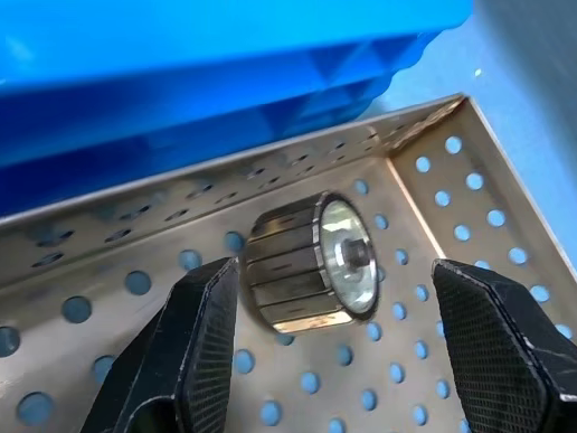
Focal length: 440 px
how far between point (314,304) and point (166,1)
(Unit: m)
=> They're about 0.077 m apart.
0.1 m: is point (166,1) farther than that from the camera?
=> No
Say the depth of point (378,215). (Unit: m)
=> Point (378,215) sits about 0.164 m away.
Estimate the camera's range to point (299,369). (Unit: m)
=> It's 0.126 m away.
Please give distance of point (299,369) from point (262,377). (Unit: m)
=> Looks like 0.012 m.
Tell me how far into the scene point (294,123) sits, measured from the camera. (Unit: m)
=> It's about 0.135 m away.
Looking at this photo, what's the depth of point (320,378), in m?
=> Looks like 0.128 m.
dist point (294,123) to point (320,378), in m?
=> About 0.076 m apart.
